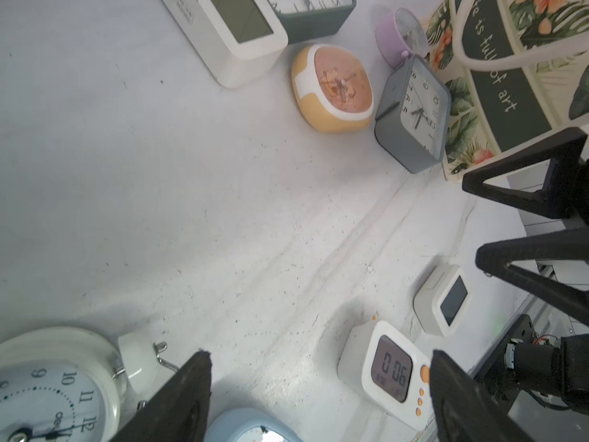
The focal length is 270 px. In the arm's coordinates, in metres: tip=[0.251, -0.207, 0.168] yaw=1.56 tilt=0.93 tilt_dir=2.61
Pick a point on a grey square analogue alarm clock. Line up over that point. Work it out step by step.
Grey square analogue alarm clock: pixel (413, 115)
Going straight down, the gripper lands at: (209, 327)
Offset right in the picture ≈ 0.227 m
Offset up in the picture ≈ 0.243 m
Picture right, in the arm's axes = (cos(yaw), sin(yaw)) = (cos(1.56), sin(1.56)) = (0.011, 1.000)
Picture up, in the arm's axes = (-sin(yaw), cos(yaw)) = (-1.000, 0.011)
Move = offset right × picture right + offset up × picture up = 0.227 × (0.011, 1.000) + 0.243 × (-1.000, 0.011) = (-0.241, 0.230) m
Target = tip + move = (0.251, -0.207) + (-0.241, 0.230) = (0.010, 0.023) m
Length of the move = √((-0.241)² + 0.230²) = 0.333 m
Lined up before moving (within 0.02 m)? 0.333 ≥ 0.02, so no
